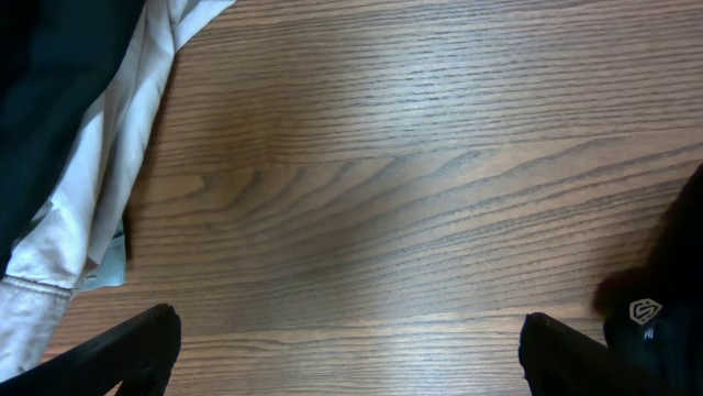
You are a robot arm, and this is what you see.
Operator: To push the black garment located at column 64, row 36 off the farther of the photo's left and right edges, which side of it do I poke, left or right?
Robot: Left
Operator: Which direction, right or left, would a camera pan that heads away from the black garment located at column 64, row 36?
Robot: Right
